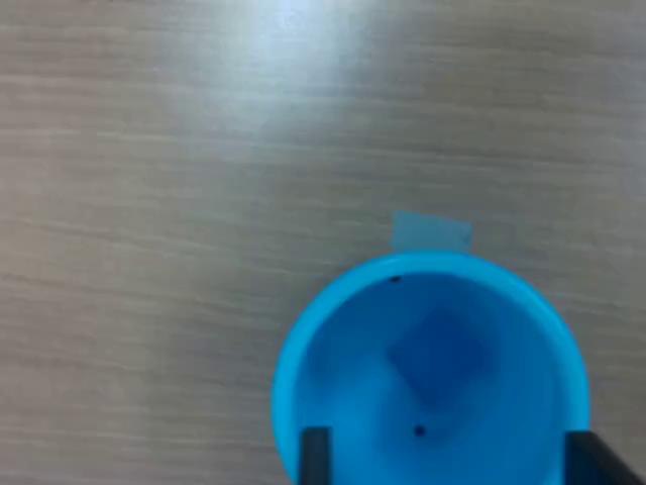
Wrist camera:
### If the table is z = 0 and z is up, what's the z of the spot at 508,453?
about 0.045 m

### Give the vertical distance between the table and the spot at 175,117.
about 0.000 m

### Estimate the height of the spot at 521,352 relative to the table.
about 0.035 m

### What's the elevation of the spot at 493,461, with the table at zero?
about 0.040 m

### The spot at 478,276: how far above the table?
about 0.078 m

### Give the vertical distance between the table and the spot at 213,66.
about 0.000 m

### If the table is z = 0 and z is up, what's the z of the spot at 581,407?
about 0.077 m

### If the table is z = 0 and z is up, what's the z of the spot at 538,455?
about 0.062 m

